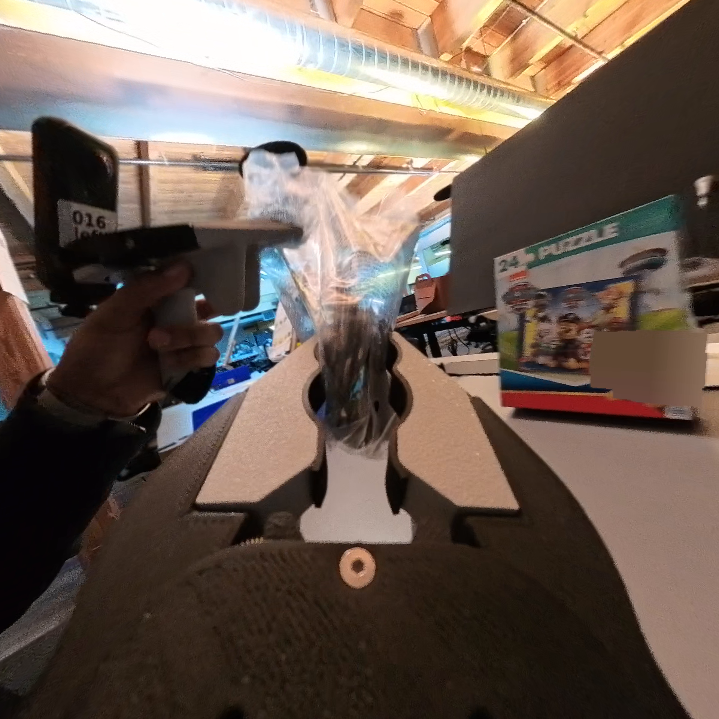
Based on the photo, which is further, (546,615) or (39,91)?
(39,91)

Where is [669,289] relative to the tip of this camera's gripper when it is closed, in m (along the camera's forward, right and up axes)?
(0.132, 0.293, 0.051)

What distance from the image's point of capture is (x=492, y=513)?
6.2cm

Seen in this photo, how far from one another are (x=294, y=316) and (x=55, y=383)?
0.183 m

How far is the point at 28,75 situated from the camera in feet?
5.366

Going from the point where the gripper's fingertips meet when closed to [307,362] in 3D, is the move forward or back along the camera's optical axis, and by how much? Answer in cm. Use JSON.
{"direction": "back", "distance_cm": 4.5}

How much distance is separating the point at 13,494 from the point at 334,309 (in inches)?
11.08

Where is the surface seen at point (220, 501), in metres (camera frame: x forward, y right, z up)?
(0.064, -0.029, -0.030)

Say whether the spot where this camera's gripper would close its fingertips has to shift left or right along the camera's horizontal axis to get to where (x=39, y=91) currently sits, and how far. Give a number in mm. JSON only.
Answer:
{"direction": "left", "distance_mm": 1787}

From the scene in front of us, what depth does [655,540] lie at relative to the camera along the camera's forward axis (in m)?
0.191

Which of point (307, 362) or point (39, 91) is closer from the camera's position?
point (307, 362)

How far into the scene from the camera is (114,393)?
0.219 metres

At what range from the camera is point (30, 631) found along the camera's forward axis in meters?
1.353

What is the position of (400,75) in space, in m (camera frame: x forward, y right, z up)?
(2.454, 0.337, 2.308)

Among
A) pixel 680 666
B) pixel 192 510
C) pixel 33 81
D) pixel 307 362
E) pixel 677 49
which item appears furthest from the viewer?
pixel 33 81

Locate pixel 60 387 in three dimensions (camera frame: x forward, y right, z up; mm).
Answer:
(207, -206, -19)

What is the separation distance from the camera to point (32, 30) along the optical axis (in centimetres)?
159.3

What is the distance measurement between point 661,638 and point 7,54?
2980 mm

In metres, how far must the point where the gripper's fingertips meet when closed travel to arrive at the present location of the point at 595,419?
0.340

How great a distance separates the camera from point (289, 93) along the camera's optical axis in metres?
2.447

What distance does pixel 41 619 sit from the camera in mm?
1411

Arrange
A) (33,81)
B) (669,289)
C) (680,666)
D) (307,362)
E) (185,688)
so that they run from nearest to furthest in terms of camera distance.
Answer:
(185,688) → (307,362) → (680,666) → (669,289) → (33,81)

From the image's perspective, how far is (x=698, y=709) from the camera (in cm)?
12.1

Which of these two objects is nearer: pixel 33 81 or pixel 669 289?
pixel 669 289

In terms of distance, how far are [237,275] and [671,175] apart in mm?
463

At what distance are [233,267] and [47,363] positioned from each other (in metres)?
1.906

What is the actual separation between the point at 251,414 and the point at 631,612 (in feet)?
0.284
